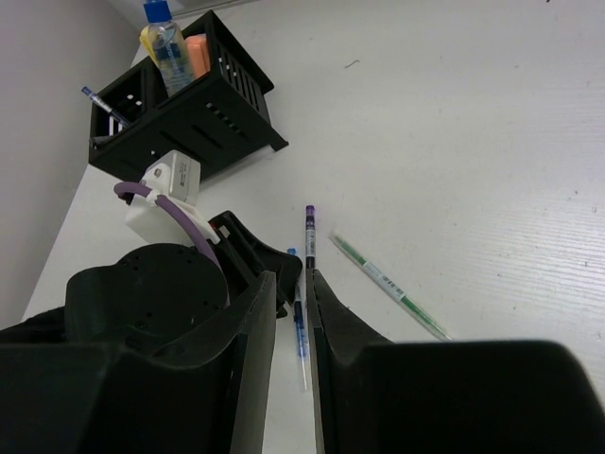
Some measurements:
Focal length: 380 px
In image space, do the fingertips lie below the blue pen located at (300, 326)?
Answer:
No
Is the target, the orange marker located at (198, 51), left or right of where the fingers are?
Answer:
Left
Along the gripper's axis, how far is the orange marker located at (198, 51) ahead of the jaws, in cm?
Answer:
Approx. 30 cm
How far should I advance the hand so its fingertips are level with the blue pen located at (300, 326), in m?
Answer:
Approx. 0.08 m
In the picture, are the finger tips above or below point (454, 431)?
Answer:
Above
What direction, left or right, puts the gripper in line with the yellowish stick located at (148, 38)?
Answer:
Left
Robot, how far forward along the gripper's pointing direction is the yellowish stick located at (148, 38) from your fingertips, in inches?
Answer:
Approx. 12 in
